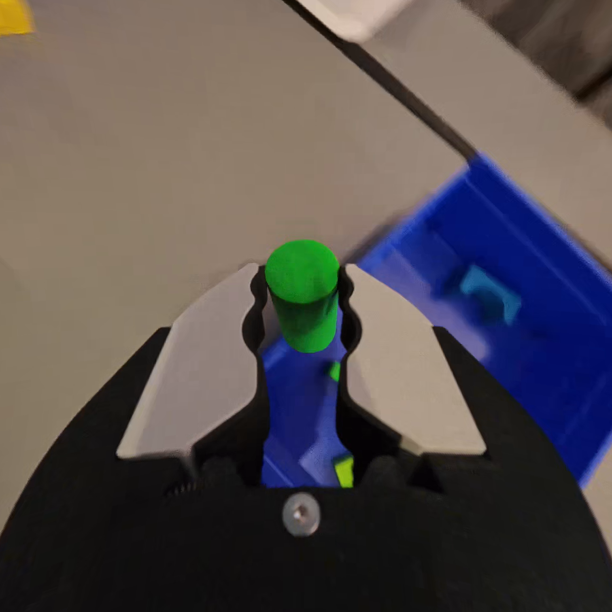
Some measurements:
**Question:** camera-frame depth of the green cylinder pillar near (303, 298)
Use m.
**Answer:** About 0.13 m

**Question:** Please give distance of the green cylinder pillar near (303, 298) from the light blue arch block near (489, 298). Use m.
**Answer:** About 0.27 m

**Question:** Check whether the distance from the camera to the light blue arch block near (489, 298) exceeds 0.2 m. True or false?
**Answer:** True

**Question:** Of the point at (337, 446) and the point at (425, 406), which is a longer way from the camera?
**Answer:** The point at (337, 446)

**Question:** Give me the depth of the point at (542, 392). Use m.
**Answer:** About 0.30 m

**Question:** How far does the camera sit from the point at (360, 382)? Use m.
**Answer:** About 0.08 m

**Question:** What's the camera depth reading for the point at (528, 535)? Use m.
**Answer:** About 0.05 m

